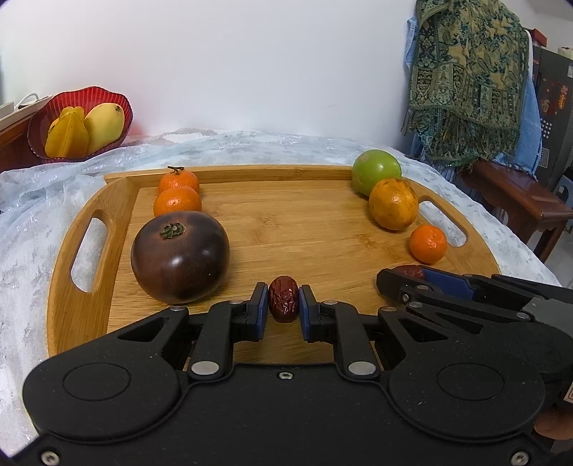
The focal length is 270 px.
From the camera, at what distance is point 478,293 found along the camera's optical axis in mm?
142

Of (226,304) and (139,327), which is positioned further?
(226,304)

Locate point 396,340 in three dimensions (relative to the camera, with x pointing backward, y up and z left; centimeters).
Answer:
(-7.2, -3.5, -3.4)

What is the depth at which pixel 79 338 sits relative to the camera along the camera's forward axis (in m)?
0.108

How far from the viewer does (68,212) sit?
22.0 cm

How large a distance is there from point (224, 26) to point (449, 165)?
66.9 cm

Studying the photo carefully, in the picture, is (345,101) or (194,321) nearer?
(194,321)

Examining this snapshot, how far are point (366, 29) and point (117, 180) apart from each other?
64.9cm

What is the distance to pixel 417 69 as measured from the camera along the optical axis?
57.0cm

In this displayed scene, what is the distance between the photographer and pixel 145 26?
390mm

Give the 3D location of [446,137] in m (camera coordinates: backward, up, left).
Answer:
(-0.580, 0.229, -0.421)

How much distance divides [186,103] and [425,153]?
57.5cm

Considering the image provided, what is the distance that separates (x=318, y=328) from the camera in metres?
0.097

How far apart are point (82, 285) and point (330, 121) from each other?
64.6 centimetres

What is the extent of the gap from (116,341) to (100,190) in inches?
7.69

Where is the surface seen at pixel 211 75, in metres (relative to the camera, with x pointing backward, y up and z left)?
(-0.506, 0.329, 0.162)

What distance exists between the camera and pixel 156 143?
43.9 centimetres

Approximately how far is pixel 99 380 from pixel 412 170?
545 mm

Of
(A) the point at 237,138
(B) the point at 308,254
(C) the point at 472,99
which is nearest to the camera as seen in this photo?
(B) the point at 308,254

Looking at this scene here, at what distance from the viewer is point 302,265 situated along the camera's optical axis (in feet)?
0.668

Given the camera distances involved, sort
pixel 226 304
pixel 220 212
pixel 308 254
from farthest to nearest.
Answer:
pixel 220 212
pixel 308 254
pixel 226 304

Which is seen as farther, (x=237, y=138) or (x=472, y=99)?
(x=472, y=99)

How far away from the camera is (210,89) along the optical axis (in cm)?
52.4
